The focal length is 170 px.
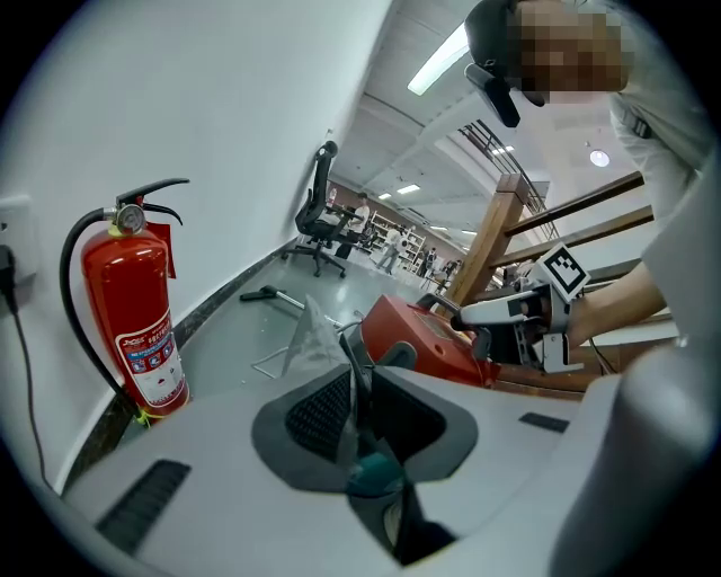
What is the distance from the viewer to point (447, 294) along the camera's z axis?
100.3 centimetres

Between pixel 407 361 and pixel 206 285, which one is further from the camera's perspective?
pixel 206 285

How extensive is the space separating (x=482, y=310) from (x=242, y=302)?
0.864 metres

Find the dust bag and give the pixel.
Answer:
(299,336)

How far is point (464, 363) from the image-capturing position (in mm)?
156

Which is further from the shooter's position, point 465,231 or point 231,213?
point 465,231

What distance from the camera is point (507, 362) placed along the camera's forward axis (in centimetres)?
18.7

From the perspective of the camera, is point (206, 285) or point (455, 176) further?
point (455, 176)

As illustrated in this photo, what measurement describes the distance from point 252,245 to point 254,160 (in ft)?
1.491

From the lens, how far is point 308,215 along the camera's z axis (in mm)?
1327

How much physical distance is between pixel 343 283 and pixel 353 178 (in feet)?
15.325

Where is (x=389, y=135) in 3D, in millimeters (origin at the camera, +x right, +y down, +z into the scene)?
(588, -2896, 2656)

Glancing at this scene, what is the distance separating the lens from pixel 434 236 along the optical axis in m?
4.898

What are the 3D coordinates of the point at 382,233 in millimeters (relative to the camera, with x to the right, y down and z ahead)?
(707, -1524, 4976)

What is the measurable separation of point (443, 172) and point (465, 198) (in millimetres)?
977

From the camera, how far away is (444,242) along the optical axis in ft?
16.268

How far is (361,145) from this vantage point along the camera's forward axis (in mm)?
3439

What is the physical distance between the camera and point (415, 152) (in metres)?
2.849
